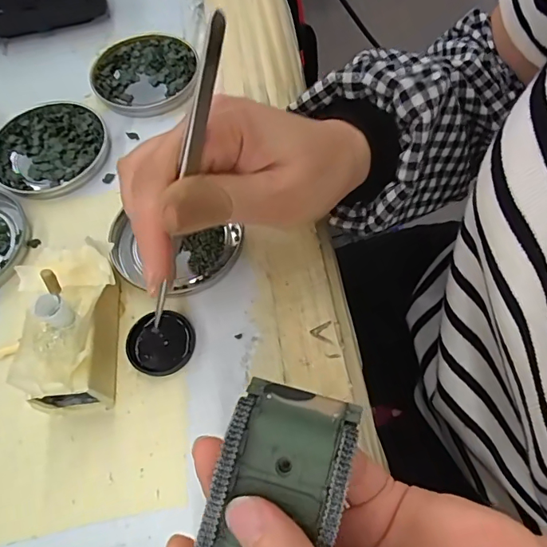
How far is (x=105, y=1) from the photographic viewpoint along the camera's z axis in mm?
391

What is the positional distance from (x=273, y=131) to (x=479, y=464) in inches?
10.17

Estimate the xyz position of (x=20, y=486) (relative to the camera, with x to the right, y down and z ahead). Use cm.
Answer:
(-12.4, 10.5, 23.0)

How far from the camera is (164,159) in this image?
0.598 feet

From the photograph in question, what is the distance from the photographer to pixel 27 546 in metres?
0.218

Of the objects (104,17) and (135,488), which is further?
(104,17)

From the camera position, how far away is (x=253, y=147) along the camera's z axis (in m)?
0.199

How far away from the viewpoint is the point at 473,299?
10.21 inches

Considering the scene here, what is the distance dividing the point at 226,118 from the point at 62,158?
0.182 m

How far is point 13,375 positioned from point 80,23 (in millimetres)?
313

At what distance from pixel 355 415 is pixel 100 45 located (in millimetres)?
361

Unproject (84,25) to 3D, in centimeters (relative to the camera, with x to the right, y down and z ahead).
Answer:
(-15.5, -20.5, 39.0)

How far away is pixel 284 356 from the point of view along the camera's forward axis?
250 mm

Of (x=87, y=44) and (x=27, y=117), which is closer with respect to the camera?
(x=27, y=117)

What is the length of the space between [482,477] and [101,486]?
0.243 metres

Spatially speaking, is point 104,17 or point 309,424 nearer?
point 309,424

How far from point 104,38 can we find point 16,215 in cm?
17.4

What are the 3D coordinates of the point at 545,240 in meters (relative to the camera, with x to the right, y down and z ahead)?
(0.112, -0.014, 0.183)

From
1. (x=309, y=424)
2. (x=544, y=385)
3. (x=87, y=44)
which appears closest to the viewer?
(x=309, y=424)

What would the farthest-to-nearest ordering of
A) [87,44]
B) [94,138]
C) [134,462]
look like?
[87,44] → [94,138] → [134,462]

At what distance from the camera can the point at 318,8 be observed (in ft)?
5.263

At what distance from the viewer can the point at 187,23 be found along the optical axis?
0.385 metres

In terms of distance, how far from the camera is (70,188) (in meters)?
0.310
